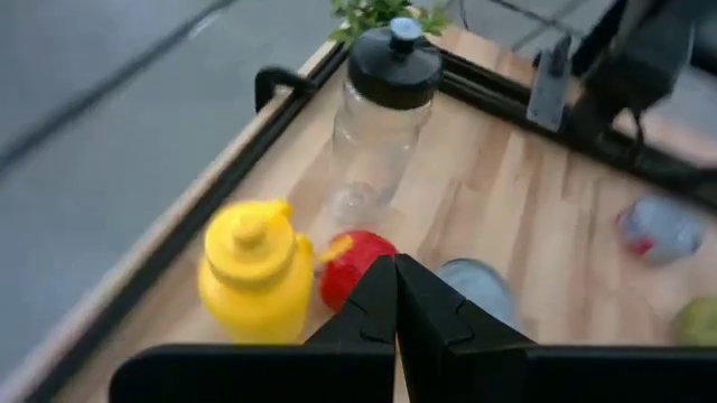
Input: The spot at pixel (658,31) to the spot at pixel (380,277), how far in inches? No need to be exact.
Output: 20
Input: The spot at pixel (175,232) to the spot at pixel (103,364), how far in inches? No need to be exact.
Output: 5
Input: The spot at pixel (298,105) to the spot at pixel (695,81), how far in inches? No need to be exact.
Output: 31
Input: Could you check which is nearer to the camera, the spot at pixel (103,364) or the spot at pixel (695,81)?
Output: spot at pixel (103,364)
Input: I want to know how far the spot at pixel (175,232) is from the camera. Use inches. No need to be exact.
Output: 14
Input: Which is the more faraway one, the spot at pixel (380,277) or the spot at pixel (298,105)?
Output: spot at pixel (298,105)
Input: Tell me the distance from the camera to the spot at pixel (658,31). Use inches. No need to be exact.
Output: 16
